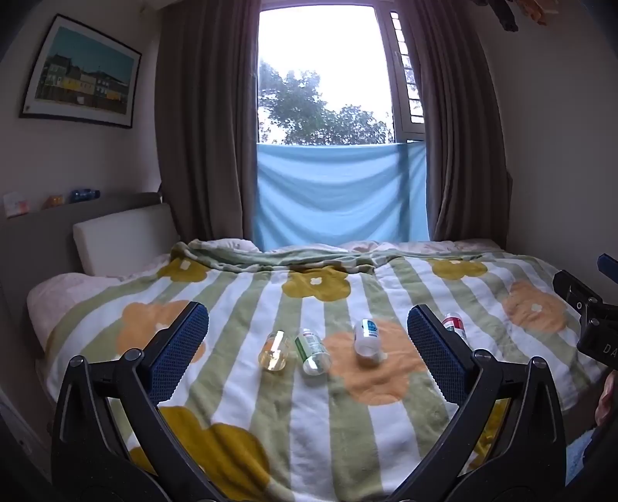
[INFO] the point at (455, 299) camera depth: 644 millimeters
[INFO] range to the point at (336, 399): 373 millimeters
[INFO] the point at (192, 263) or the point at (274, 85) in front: The point at (192, 263)
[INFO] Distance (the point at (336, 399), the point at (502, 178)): 1535 millimeters
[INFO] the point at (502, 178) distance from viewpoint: 1103 millimeters
